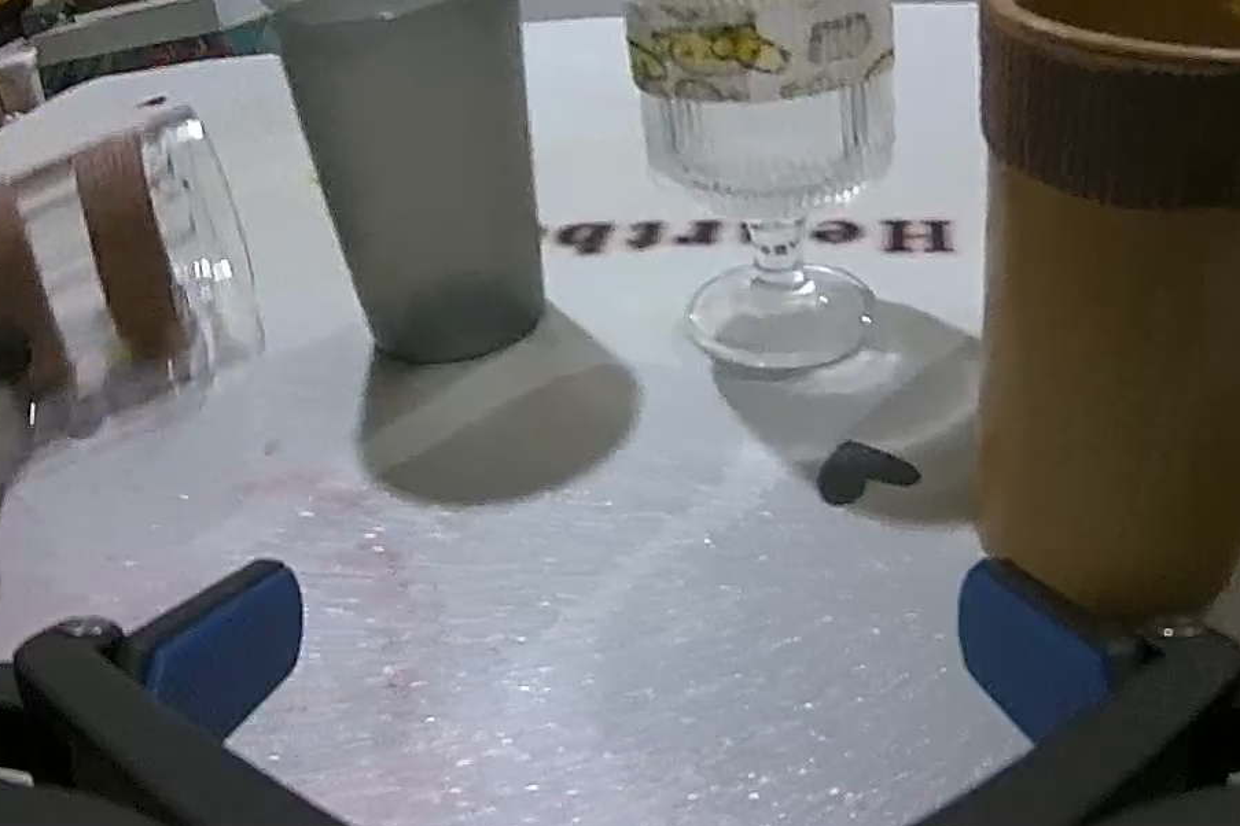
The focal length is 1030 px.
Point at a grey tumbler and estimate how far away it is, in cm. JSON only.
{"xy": [418, 157], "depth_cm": 27.4}
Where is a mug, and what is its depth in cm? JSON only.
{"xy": [84, 254], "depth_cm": 27.3}
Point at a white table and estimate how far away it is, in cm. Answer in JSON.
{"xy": [592, 601], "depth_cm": 21.4}
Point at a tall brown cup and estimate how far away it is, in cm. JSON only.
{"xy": [1155, 281], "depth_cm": 15.0}
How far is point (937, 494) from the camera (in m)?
0.230
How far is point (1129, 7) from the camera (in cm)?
18.2
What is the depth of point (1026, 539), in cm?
19.5
